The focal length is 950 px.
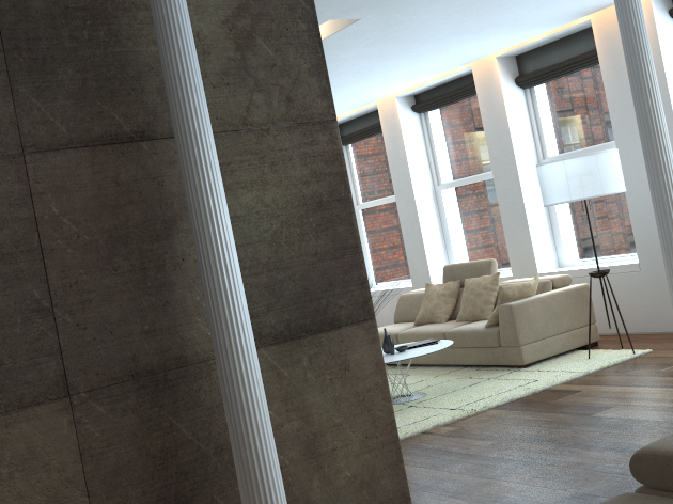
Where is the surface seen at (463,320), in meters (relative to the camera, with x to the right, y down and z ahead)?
(1.25, 0.68, 9.35)

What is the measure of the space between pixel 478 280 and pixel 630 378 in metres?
2.57

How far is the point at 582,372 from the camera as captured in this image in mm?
7481

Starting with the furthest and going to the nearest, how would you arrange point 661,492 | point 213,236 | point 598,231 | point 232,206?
point 598,231
point 232,206
point 213,236
point 661,492

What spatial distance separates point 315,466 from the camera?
4455mm

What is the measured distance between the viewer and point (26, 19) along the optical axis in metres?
3.93

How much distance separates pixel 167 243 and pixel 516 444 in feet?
8.79

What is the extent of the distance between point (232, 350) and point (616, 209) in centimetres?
630

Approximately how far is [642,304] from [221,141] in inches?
225

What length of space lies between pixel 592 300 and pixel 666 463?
6.39 meters

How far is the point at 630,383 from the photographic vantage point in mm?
6794

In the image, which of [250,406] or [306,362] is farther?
[306,362]

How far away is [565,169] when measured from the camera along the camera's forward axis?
304 inches

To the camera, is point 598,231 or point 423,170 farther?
point 423,170

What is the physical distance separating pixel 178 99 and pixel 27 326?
3.62ft

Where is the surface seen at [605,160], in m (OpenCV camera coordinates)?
(2.21, -0.75, 7.70)

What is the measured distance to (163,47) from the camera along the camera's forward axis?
3.98m

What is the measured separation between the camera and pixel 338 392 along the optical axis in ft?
14.9

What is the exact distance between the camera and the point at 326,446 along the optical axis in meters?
4.49

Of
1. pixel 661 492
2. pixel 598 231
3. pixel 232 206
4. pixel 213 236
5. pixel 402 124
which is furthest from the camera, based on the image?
pixel 402 124

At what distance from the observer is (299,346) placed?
4.47 metres

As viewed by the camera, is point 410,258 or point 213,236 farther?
point 410,258

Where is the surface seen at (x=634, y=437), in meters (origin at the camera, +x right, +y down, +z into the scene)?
(1.69, 1.05, 5.35)
